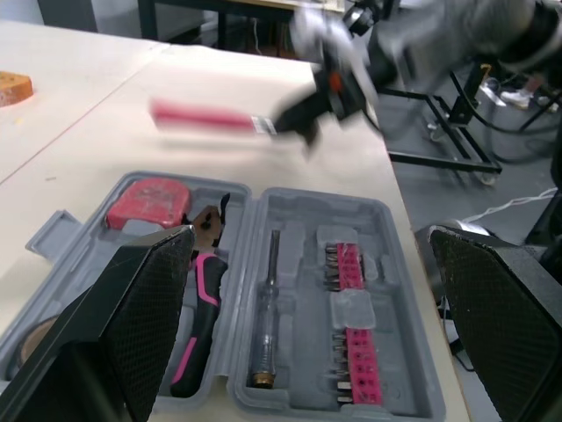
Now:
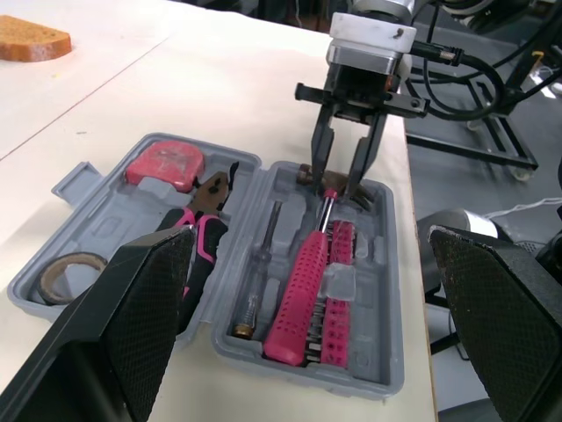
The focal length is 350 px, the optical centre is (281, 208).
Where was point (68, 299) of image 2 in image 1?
hidden
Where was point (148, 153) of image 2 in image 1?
[130, 193]
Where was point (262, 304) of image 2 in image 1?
[279, 345]
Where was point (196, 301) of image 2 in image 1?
[206, 351]
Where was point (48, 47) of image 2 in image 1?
[7, 92]
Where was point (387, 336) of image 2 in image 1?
[417, 362]
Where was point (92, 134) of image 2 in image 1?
[65, 179]
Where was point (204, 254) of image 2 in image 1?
[206, 297]
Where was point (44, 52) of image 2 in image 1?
[3, 97]
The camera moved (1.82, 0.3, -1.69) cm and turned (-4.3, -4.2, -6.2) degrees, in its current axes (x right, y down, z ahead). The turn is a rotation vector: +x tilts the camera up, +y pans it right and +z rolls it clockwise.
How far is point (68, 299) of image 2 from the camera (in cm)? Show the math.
Match in image 1: hidden, so can't triangulate
Depth by eye ~ 21.4 cm
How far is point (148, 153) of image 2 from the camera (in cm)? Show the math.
Match in image 1: (130, 193)
Lens distortion: small
With the camera's turn undone = (130, 193) rotated by (4.3, 4.2, 6.2) degrees = (162, 153)
Shift in x = 162 - 148 = 14 px
Pixels from centre = 162 - 281 = -119 px
Depth = (focal length * move right - pixels from centre * move ahead) / shift = (350 * 1.82 - (-119) * (-1.69)) / 14 = (637 - 201.11) / 14 = 435.89 / 14 = 31.1 cm
